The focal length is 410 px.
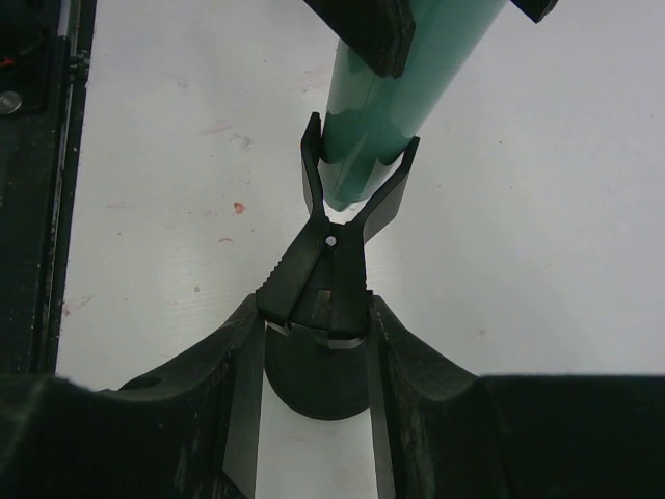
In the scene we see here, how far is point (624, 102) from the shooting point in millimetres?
440

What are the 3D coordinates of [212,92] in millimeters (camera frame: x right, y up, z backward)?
(-133, 172, -439)

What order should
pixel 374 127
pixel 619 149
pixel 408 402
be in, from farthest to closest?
1. pixel 619 149
2. pixel 374 127
3. pixel 408 402

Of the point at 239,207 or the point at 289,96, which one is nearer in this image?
the point at 239,207

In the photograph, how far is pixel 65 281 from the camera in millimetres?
361

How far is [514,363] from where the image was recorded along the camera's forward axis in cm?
34.0

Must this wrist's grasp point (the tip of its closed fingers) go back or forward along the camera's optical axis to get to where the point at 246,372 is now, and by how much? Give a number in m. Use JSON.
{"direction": "back", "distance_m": 0.049}

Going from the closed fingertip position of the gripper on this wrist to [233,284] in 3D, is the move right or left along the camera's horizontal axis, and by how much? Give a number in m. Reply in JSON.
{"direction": "left", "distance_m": 0.084}

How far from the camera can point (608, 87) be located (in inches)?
17.60

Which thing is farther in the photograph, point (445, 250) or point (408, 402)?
point (445, 250)

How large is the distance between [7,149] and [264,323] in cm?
43.6

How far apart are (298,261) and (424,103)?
0.195ft

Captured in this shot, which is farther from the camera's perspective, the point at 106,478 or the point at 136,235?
the point at 136,235

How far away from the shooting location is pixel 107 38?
465 millimetres

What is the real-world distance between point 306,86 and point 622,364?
1.316 ft

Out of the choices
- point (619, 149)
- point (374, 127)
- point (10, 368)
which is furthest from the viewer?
point (619, 149)

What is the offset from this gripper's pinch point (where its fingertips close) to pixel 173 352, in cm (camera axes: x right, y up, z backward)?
(-13.0, -6.5, -19.1)

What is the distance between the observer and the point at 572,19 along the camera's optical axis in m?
0.48

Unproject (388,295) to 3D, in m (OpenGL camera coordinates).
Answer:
(0.046, -0.039, -0.360)

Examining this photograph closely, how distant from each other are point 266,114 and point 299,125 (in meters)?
0.04

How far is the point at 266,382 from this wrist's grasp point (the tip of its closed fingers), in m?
0.21

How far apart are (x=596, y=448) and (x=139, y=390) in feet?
0.21

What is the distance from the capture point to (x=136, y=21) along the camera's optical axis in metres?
0.48

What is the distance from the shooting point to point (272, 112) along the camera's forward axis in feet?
1.41

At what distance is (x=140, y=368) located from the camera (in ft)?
1.10

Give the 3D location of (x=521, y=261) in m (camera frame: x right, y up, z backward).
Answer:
(0.170, -0.009, -0.372)

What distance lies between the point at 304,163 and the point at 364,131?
0.03 m
